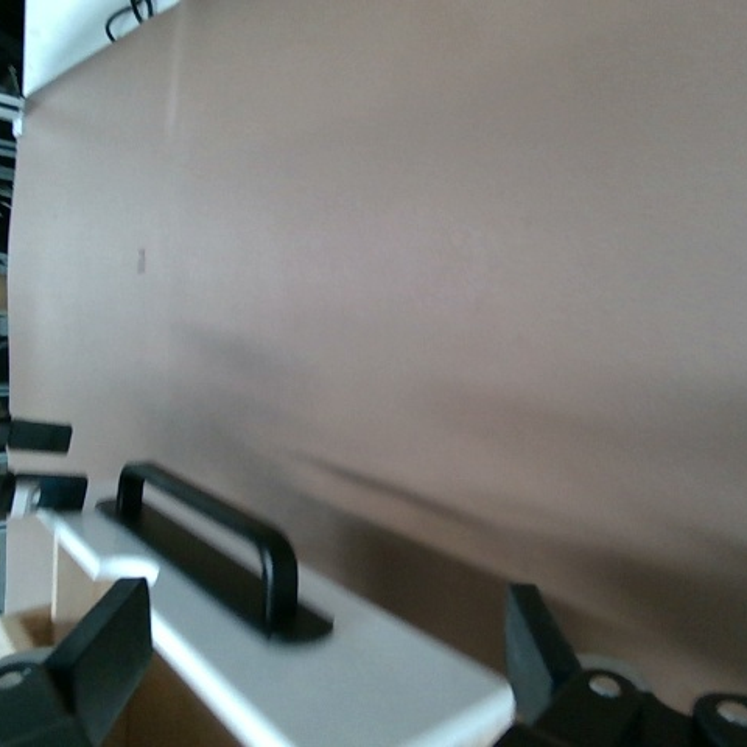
### How far must the fingertips go to be at the handle? Measure in cm. Leave out the unit.
9.3

